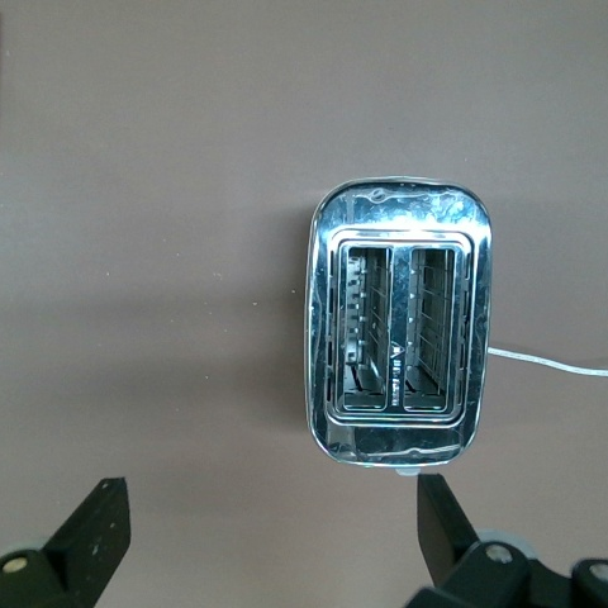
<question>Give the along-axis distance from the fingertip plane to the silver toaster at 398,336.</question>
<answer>approximately 25.2 cm</answer>
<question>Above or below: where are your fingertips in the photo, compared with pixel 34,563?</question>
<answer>above</answer>
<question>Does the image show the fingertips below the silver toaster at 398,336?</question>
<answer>yes</answer>
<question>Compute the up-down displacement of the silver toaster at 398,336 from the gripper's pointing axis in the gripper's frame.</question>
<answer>0.5 cm up</answer>
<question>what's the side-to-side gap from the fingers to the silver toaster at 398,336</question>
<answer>9.1 cm to the right</answer>
